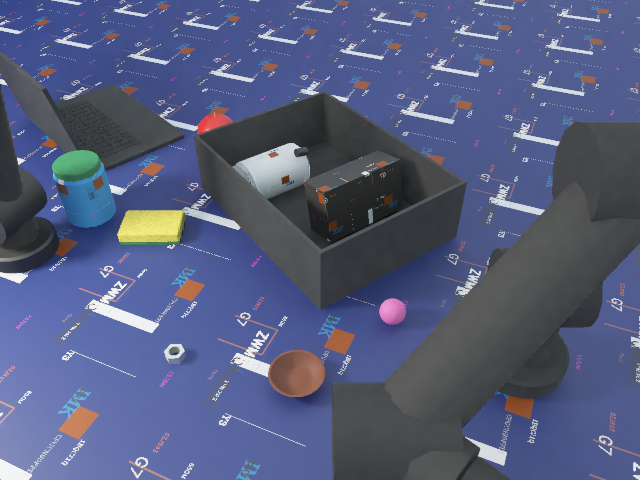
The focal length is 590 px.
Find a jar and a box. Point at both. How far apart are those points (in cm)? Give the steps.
Jar: pixel (84, 188), depth ≈ 101.4 cm
Box: pixel (354, 195), depth ≈ 100.9 cm
Gap in the image plane ≈ 46.5 cm
Depth gap = 101.4 − 100.9 = 0.5 cm
Straight-line distance = √(gap in the image plane² + depth gap²) = √(46.5² + 0.5²) = 46.5 cm
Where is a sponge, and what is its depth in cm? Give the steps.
Position in the image: (152, 227)
Edges: (120, 227), (183, 227)
Apparent span = 183 − 120 = 63 px
True span ≈ 11.0 cm
Depth = focal length × true span ÷ apparent span = 590 × 11.0 ÷ 63 = 103.0 cm
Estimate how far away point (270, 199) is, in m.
1.13
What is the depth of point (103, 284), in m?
0.96
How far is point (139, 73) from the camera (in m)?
1.55
